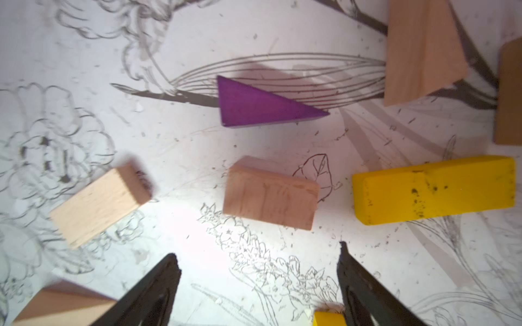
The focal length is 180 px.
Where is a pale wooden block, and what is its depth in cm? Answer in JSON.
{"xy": [117, 194], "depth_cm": 12.3}
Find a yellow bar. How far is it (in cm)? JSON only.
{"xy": [461, 186], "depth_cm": 11.3}
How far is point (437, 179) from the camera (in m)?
0.113
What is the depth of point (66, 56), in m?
0.127
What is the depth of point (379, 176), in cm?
11.5
